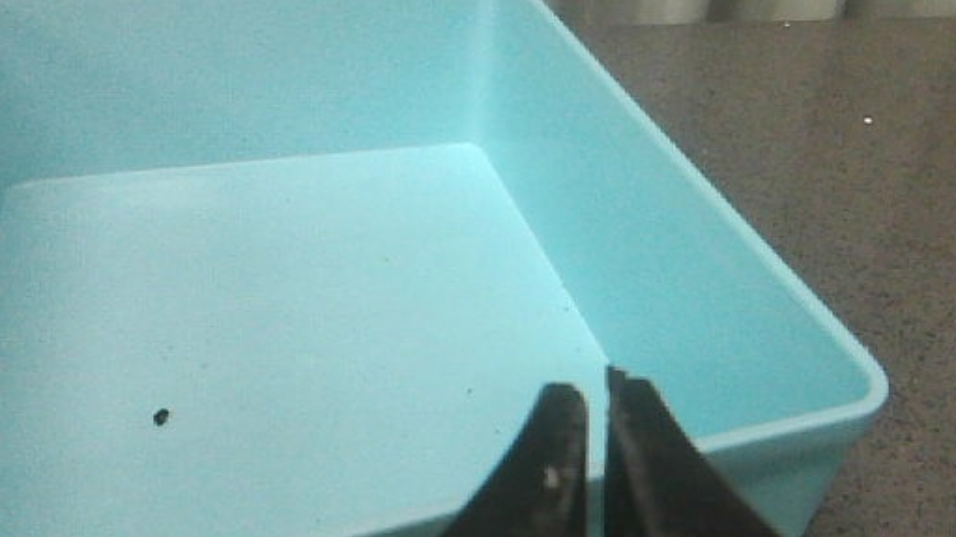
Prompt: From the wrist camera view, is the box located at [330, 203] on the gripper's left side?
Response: yes

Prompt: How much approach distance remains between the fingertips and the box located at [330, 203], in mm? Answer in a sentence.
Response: Looking down the gripper's axis, the fingertips are behind the box located at [330, 203] by 306 millimetres.

